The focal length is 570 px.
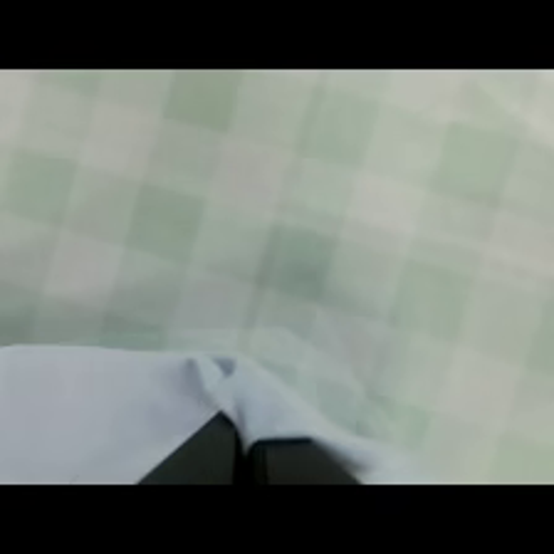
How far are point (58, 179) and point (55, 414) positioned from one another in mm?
133

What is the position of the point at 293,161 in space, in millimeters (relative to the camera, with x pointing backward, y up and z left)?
(-314, 81, -29)

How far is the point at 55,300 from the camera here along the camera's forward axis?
0.329 m

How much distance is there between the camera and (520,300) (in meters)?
0.305

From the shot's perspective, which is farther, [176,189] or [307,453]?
[176,189]

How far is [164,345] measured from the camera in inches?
12.78

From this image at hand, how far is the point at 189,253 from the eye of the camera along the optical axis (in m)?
0.321

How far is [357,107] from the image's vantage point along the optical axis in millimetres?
309

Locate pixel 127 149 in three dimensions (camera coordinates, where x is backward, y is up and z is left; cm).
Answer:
(-32.1, 9.0, 6.4)

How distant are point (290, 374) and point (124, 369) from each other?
0.092m

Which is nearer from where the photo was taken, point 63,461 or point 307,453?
point 307,453

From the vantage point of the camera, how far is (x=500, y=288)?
1.004 feet

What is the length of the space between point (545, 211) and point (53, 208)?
0.889 feet

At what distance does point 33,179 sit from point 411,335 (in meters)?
0.232

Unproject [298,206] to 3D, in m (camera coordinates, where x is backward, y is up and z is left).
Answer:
(-0.314, 0.056, -0.032)

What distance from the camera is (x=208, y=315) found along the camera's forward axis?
0.322m

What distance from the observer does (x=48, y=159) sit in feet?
1.069

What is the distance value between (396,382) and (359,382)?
20 mm

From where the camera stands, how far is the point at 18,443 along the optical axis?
311mm

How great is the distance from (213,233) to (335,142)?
0.083 m

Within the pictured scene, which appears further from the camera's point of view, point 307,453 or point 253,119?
point 253,119
